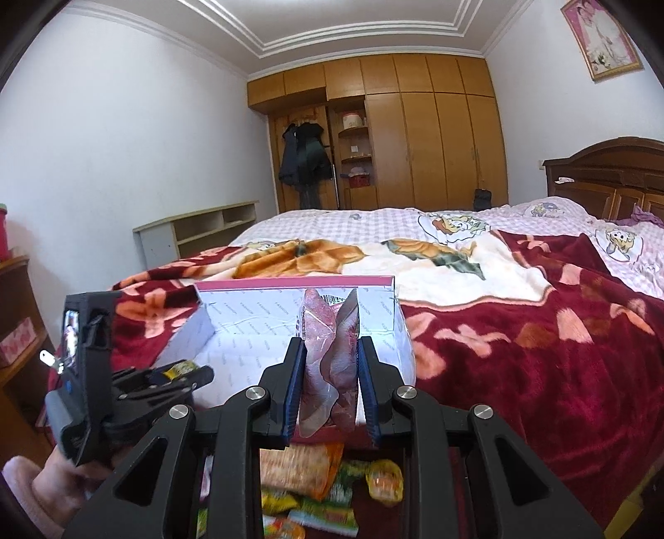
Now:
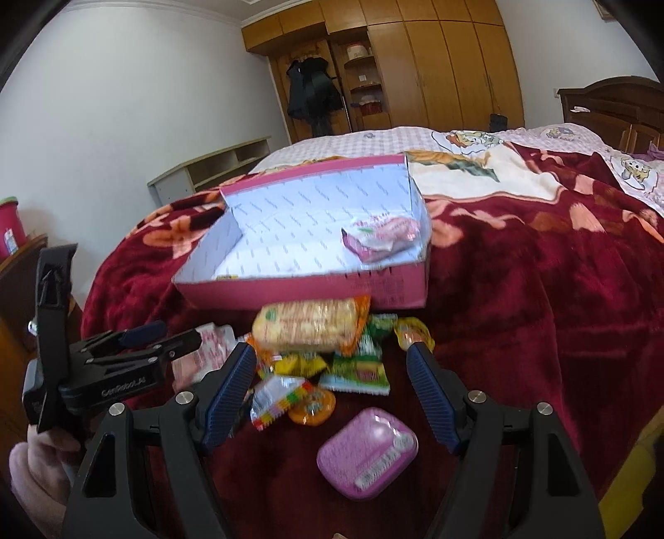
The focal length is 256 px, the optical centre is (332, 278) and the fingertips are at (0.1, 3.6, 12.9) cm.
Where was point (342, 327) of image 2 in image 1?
[313, 474]
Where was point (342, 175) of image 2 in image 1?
[323, 291]
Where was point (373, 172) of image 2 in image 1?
[356, 292]
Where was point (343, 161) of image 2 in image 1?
[327, 276]
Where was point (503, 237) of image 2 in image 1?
[486, 368]
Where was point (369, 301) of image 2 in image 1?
[343, 448]
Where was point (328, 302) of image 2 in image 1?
[300, 448]
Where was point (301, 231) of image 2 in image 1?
[275, 342]
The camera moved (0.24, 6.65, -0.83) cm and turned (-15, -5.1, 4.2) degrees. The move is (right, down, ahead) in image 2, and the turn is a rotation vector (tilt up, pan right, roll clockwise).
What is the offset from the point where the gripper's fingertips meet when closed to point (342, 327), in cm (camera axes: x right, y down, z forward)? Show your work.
In image 1: (313, 474)
Lens distortion: too large to triangulate
Depth ≈ 19.0 cm
Right of the camera = (x - centre x) · depth / focal length = (342 - 332) · 19.0 / 256 = 0.7 cm
Down from the camera = (y - centre y) · depth / focal length = (327 - 278) · 19.0 / 256 = 3.6 cm
From the fingertips = (right, down, depth) - fingertips = (0.7, 3.6, 19.0) - (0.1, 3.6, 12.9) = (0.6, 0.0, 6.1) cm
Between the fingers? no
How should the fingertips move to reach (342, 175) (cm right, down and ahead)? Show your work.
In image 1: (323, 291)
Lens distortion: too large to triangulate
Depth ≈ 30.4 cm
Right of the camera ≈ 1.2 cm
Down from the camera ≈ -13.1 cm
From the fingertips = (right, down, depth) - fingertips = (1.2, -13.1, 30.4) - (0.1, 3.6, 12.9) = (1.1, -16.7, 17.5) cm
Between the fingers? no
